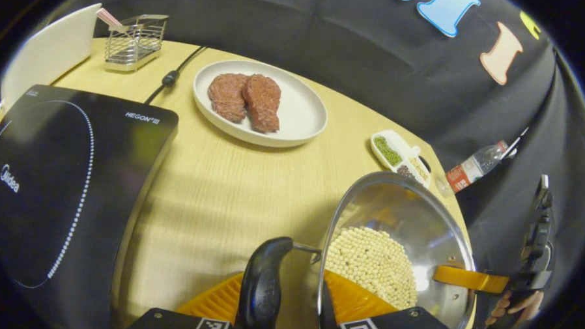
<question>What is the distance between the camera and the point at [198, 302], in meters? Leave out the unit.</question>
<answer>0.077</answer>
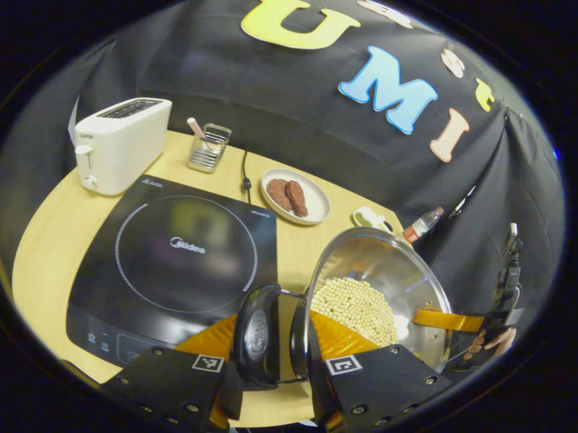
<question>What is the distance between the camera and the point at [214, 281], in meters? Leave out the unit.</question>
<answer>0.233</answer>
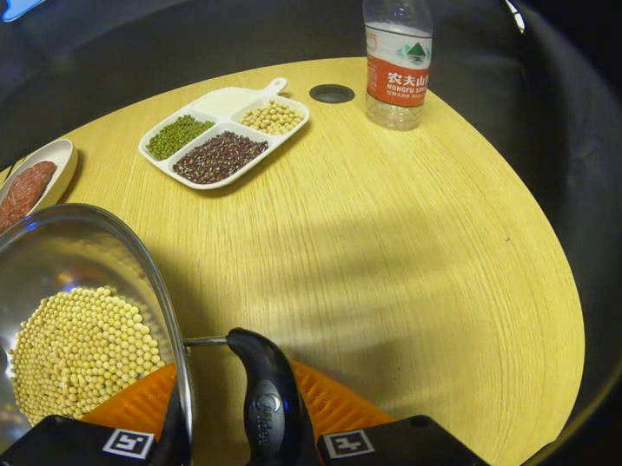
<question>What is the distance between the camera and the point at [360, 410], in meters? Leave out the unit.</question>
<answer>0.087</answer>
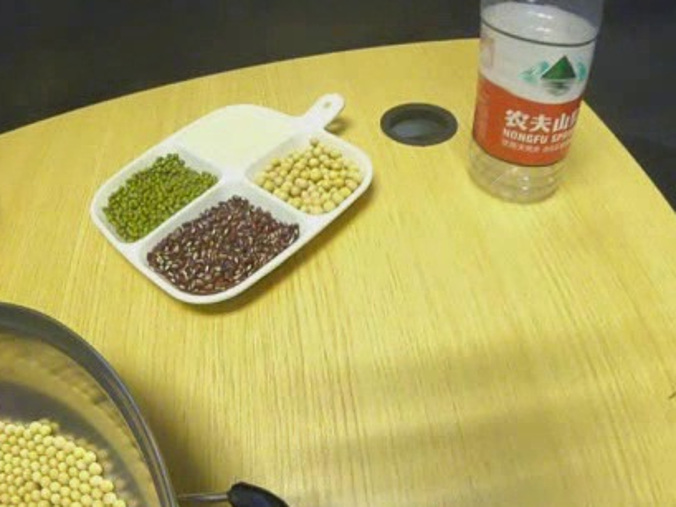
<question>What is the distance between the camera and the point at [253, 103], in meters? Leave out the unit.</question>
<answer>0.429</answer>
